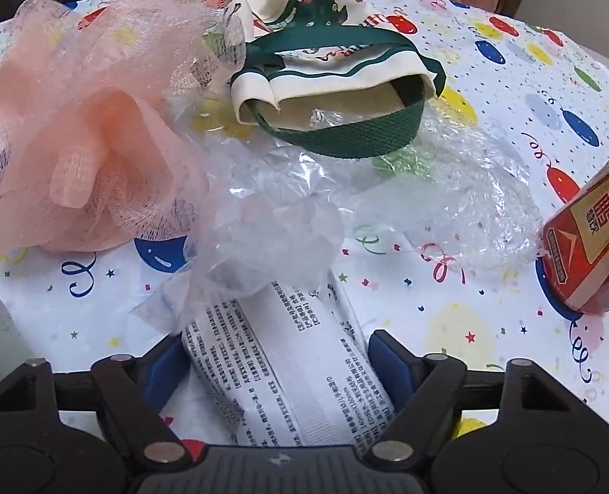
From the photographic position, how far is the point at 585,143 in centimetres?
29.1

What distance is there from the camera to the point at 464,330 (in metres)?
0.175

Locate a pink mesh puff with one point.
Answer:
[85, 133]

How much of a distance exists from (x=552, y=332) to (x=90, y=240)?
241 millimetres

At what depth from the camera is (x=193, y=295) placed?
12.3 cm

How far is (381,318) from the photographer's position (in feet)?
0.565

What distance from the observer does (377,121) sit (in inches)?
6.79

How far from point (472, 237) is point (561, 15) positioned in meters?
0.925

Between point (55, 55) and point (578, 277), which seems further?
point (578, 277)

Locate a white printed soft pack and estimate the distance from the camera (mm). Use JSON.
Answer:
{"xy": [283, 366], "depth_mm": 106}

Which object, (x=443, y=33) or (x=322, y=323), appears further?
(x=443, y=33)

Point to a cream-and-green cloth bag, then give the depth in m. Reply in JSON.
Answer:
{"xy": [335, 70], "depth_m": 0.195}

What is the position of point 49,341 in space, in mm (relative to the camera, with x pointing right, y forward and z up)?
(-111, 141, -42)

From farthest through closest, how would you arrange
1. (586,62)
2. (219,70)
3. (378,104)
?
(586,62) → (378,104) → (219,70)

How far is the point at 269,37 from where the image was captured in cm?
19.0

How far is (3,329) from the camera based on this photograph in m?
0.102

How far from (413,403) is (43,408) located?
75 mm

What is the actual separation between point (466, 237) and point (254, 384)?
5.88 inches

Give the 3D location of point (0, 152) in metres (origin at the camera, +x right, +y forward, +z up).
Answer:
(-0.106, 0.103, 0.033)

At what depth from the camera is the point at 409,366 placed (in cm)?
9.8
